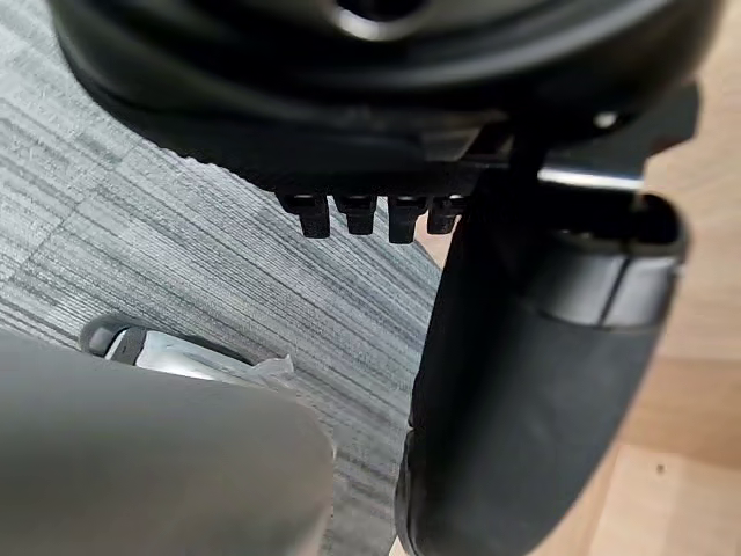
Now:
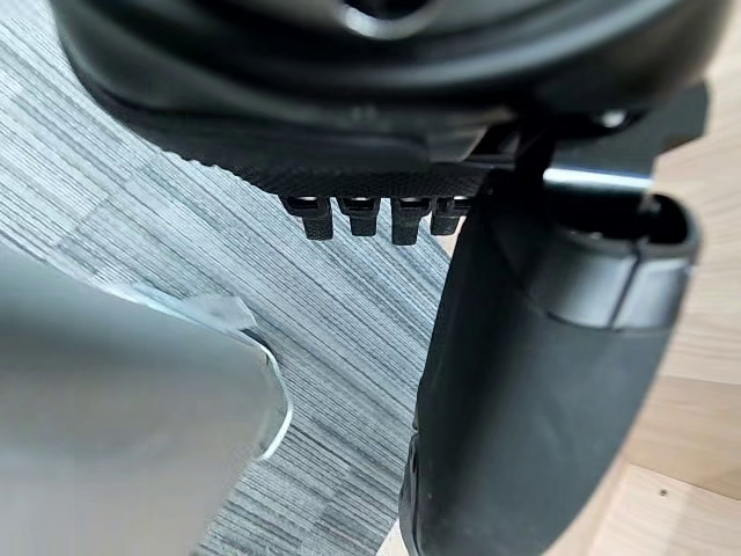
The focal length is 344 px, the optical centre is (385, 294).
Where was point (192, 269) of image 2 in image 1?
[161, 290]
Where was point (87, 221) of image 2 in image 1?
[40, 250]
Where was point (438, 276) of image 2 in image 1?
[420, 273]
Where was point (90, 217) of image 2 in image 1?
[43, 245]
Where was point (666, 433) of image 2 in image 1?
[659, 411]
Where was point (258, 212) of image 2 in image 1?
[225, 223]
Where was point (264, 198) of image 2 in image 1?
[232, 208]
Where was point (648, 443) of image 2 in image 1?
[643, 422]
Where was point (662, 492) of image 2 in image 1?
[660, 469]
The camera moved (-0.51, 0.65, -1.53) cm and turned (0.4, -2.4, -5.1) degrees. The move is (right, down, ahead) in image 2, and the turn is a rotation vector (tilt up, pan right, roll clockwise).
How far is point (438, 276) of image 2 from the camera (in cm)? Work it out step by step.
Same point in image 1: (420, 273)
Lens distortion: small
Without the rotation = (420, 273) rotated by (-0.4, 2.4, 5.1) degrees = (436, 279)
Shift in y = 279 - 276 = 3 px, too small to triangulate
Depth by eye ≈ 59.4 cm
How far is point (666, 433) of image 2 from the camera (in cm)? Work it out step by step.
Same point in image 1: (659, 411)
Lens distortion: small
Without the rotation = (659, 411) rotated by (-0.4, 2.4, 5.1) degrees = (672, 443)
Shift in y = 443 - 433 = 10 px
Pixels from centre = 443 - 294 = 149 px
Depth = (focal length · move down - pixels from centre · move ahead) / shift = (344 · 0.65 - 149 · (-1.53)) / 10 = (223.6 - (-227.97)) / 10 = 451.57 / 10 = 45.2 cm
